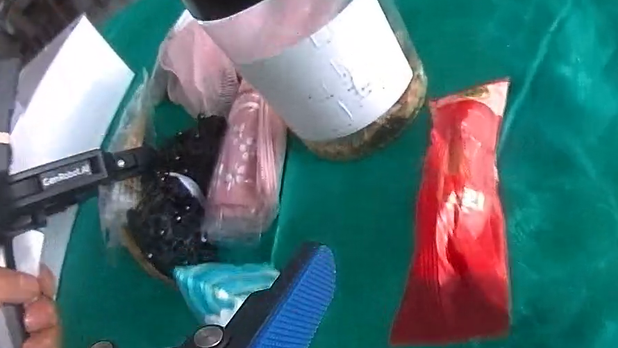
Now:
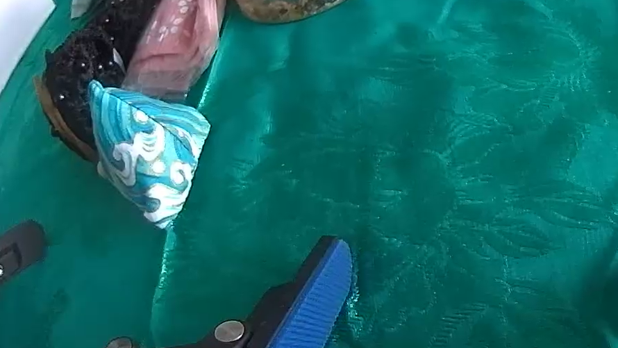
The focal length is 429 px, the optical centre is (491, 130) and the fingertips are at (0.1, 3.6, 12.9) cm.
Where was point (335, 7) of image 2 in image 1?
[388, 146]
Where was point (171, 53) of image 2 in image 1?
[240, 203]
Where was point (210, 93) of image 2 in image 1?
[281, 234]
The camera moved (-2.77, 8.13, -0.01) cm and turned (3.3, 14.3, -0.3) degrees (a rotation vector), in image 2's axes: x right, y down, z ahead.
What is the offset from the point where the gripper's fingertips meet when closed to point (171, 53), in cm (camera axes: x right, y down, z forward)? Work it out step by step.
Match in image 1: (240, 203)
Lens distortion: too large to triangulate
Depth by eye: about 15.3 cm
Right of the camera: about -14.6 cm
Down from the camera: about -3.5 cm
From the fingertips = (right, down, depth) - fingertips = (-14.6, -3.5, 15.3) - (0.1, 3.6, 12.9) = (-14.7, -7.1, 2.4) cm
Between the fingers? no
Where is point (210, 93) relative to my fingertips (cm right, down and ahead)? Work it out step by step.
Match in image 1: (281, 234)
Lens distortion: too large to triangulate
Depth by eye: about 16.3 cm
Right of the camera: about -12.7 cm
Down from the camera: about -1.7 cm
From the fingertips = (right, down, depth) - fingertips = (-12.7, -1.7, 16.3) - (0.1, 3.6, 12.9) = (-12.8, -5.3, 3.4) cm
Between the fingers? no
